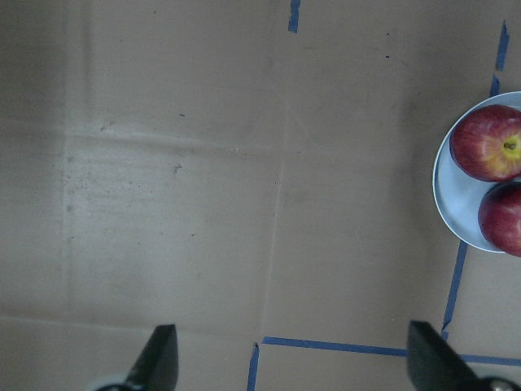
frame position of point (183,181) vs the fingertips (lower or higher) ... Higher
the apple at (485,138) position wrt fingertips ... Right by 20.8 centimetres, up by 8.9 centimetres, forward by 22.5 centimetres
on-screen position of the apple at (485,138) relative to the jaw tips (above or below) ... Above
